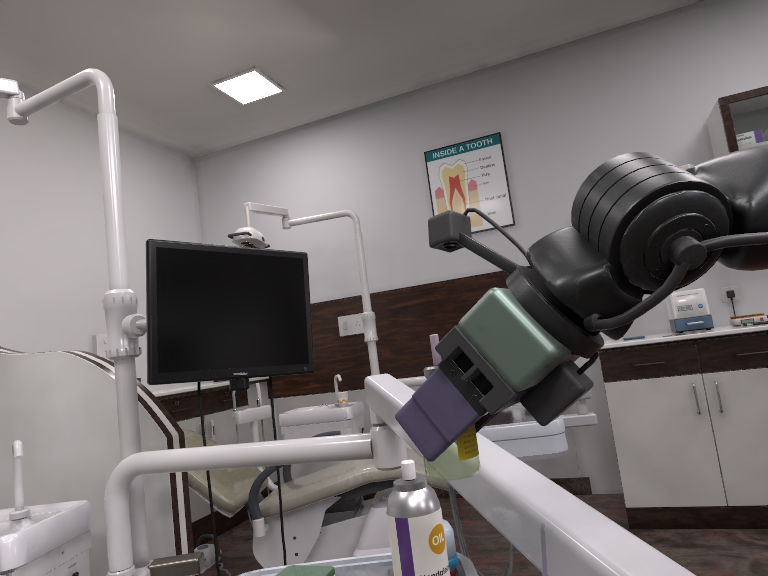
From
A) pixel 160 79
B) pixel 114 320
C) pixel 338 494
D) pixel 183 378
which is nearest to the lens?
pixel 183 378

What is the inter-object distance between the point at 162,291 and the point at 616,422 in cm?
222.3

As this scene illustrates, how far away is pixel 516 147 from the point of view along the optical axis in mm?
3445

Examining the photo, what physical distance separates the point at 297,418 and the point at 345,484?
0.73 meters

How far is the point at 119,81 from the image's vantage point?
3.16 m

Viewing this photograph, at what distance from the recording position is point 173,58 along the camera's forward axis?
3.00 metres

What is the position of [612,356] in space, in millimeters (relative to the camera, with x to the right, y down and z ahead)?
(1117, 335, 2620)

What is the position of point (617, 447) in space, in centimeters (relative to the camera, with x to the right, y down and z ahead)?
(112.7, 77.0, 258.6)

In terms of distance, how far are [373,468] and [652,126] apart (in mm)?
2523

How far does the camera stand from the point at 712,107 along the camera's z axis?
10.011 feet

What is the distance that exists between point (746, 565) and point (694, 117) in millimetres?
2323

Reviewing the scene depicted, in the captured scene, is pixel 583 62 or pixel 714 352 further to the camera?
pixel 583 62

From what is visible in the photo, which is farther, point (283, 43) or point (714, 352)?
point (283, 43)

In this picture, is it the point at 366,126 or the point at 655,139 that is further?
the point at 366,126

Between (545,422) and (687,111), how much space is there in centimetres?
341.6

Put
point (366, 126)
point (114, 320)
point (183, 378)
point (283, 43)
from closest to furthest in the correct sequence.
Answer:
point (183, 378)
point (114, 320)
point (283, 43)
point (366, 126)

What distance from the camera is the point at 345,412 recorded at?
9.520 ft

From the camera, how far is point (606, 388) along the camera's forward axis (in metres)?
2.62

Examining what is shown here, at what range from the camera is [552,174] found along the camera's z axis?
3352mm

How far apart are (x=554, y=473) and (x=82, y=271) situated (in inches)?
122.23

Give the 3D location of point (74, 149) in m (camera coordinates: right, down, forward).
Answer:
(-1.931, -0.864, 3.342)

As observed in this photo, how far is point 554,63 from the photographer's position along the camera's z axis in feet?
11.12

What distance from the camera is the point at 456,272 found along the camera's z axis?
139.27 inches
